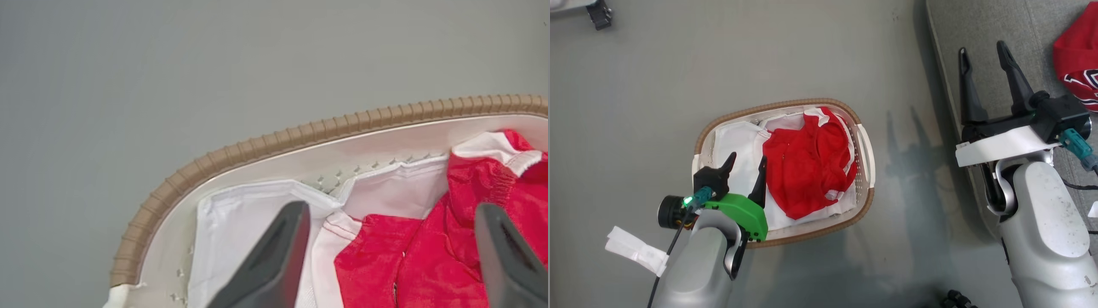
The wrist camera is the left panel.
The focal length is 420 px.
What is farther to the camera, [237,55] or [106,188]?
[237,55]

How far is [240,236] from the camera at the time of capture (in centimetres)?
24.7

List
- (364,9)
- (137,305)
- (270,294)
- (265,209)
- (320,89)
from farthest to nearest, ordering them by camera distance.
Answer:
(364,9) > (320,89) > (265,209) > (137,305) > (270,294)

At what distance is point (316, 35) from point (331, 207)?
0.240m

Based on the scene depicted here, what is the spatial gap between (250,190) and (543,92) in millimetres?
361

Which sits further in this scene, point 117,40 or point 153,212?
point 117,40

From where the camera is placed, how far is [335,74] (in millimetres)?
424

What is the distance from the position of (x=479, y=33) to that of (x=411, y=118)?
11.40 inches

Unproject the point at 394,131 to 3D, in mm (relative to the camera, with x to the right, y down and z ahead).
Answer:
(70, -14, 237)

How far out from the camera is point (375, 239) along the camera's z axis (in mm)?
295

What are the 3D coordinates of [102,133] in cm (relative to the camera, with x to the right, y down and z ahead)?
(-14.2, -1.6, 40.3)

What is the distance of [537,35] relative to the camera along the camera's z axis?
446 mm

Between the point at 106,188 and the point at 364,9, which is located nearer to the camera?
the point at 106,188

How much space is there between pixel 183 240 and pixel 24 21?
336 millimetres

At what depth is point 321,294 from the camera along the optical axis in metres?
0.280

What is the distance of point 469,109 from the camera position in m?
0.233

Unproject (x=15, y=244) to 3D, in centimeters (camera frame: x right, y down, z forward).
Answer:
(-19.4, 7.1, 36.4)

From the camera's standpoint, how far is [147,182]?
382 millimetres

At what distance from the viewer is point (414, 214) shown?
0.304 metres

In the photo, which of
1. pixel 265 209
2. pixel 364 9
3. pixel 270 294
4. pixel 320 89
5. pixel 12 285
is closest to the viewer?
pixel 270 294

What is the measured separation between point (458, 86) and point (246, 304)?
1.327ft

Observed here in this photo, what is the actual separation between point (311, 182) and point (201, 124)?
6.86 inches

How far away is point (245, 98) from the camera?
41.5 cm
